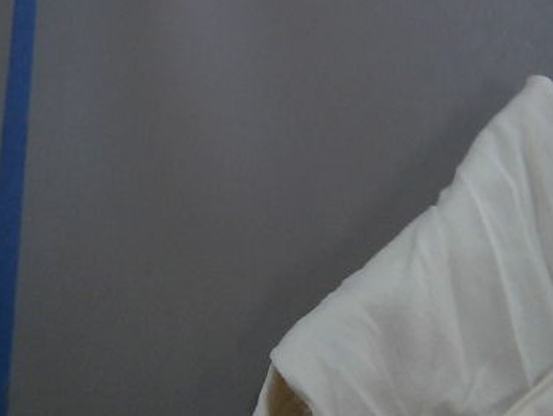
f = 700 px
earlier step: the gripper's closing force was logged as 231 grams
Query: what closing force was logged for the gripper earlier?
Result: the gripper's closing force was logged as 231 grams.
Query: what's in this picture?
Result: a wrinkled white piece of material lies in the lower right on a plain grey surface, with a blue strip running down the left edge.
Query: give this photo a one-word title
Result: folds
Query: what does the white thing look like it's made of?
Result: fabric, maybe cotton
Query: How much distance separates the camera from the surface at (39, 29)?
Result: Seen from the camera, the surface at (39, 29) lies at a depth of 0.315 m.
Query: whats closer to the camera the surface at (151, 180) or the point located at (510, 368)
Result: Looking at the surface at (151, 180) and the point located at (510, 368), the camera sits closer to the point located at (510, 368).
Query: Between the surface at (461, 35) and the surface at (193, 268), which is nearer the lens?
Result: Weighing the surface at (193, 268) against the surface at (461, 35) for camera distance, the nearer is the surface at (193, 268).
